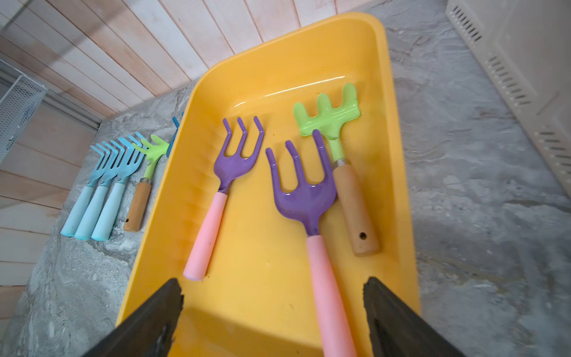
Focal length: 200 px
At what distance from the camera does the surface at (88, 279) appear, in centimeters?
Somewhere near 37.2 centimeters.
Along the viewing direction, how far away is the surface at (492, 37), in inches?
I'd estimate 7.2 inches.
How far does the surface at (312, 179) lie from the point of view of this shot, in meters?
0.232 meters.
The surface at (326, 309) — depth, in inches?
Around 6.5 inches.
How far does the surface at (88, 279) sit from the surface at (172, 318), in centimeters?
Straight line: 43.3 centimeters.
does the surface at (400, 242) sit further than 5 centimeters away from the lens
Yep.
